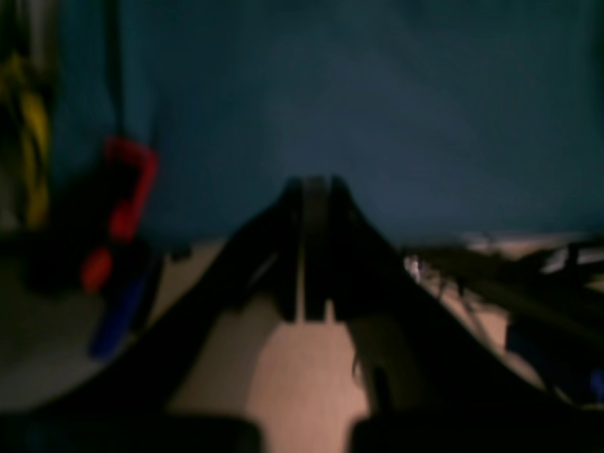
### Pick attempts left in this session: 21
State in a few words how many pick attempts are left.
21 attempts

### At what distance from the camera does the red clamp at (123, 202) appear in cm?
20.9 centimetres.

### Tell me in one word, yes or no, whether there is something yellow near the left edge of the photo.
Yes

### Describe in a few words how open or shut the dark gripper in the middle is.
Shut or nearly shut

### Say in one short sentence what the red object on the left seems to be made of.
It seems to be made of plastic.

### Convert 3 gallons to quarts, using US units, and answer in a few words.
12 quarts

